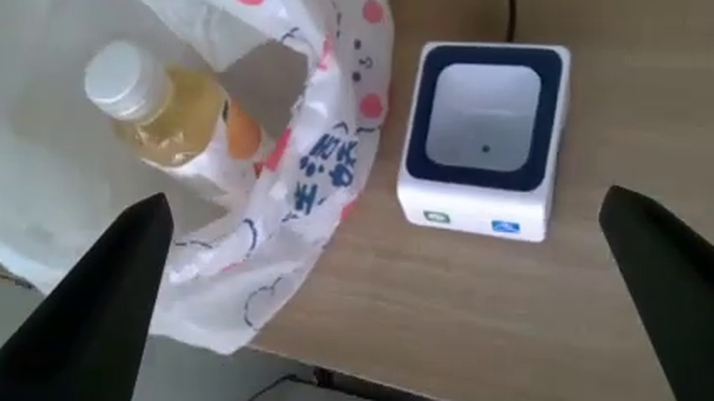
The camera is separated from pixel 141,19 by 45 cm.
In this image, the depth of pixel 241,47 is roughly 41 cm.
Seen from the camera, pixel 14,149 lies at a depth of 37 cm.
Looking through the camera, pixel 321,177 is about 34 cm away.
The depth of pixel 614,147 is 37 cm.
